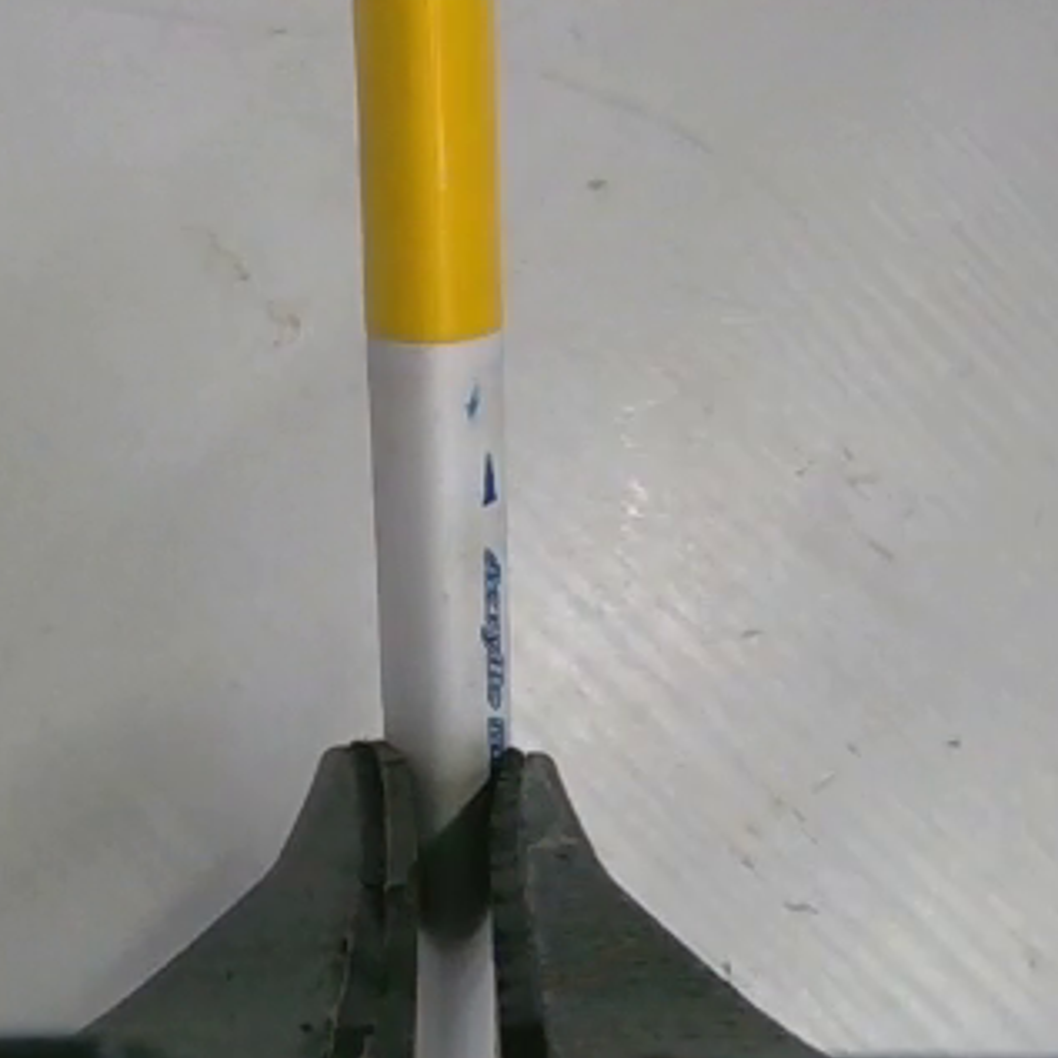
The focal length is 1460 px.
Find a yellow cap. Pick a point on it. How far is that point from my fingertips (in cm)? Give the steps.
Where the fingertips would meet: at (466, 790), depth ≈ 14.9 cm
Yellow cap: at (425, 68), depth ≈ 12.2 cm
Ahead = object depth - fingertip depth = 12.2 - 14.9 = -2.7 cm
Right of the fingertips ≈ -0.3 cm
Down from the fingertips ≈ -6.4 cm
Straight-line distance = √(ahead² + right² + down²) = √((-2.7)² + (-0.3)² + (-6.4)²) = 7.0 cm
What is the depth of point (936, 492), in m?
0.231
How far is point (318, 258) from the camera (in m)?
0.225
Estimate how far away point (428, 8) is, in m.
0.121
